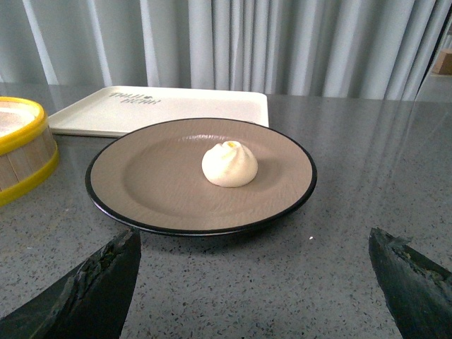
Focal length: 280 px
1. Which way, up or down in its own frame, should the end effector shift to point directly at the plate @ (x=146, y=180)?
down
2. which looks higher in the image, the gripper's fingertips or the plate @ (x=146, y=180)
the plate @ (x=146, y=180)
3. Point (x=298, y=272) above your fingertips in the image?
no
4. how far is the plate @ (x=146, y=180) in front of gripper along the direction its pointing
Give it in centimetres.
17 centimetres
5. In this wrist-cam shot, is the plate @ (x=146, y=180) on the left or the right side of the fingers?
left
